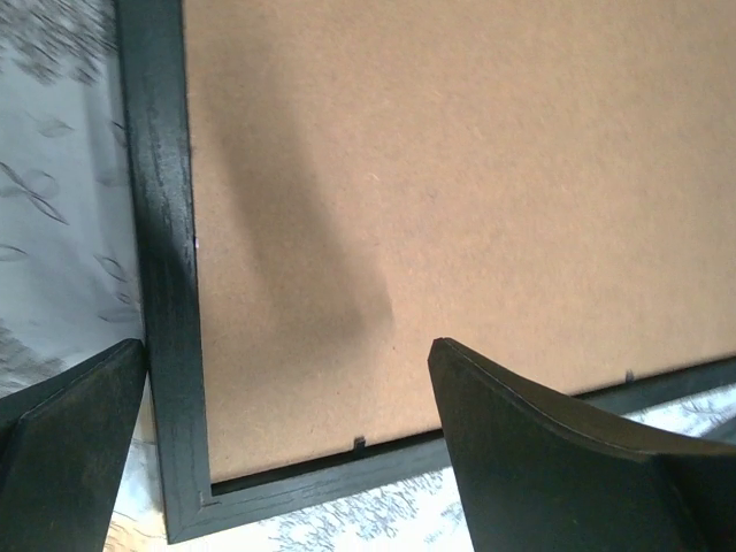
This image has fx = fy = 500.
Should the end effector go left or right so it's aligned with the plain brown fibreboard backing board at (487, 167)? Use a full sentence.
For alignment with the plain brown fibreboard backing board at (487, 167), the direction of travel is right.

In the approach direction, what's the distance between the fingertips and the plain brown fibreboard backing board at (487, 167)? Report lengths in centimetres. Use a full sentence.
The gripper's remaining advance to be level with the plain brown fibreboard backing board at (487, 167) is 6.3 centimetres.

